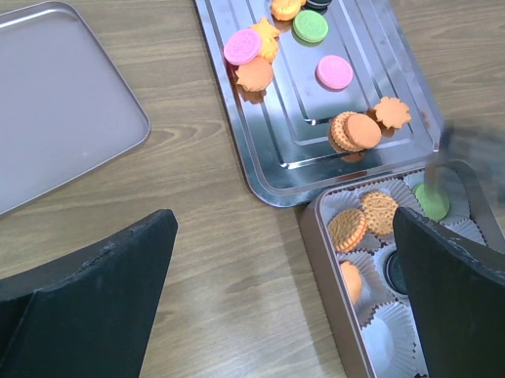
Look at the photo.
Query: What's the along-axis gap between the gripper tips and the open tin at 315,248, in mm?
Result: 94mm
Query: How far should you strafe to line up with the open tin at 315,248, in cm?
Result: right 2.9cm
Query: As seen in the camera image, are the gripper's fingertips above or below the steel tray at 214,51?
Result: below
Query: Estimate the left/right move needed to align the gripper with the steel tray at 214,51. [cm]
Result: left 7.8cm
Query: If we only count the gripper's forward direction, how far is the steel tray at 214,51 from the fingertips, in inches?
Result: 11.5in
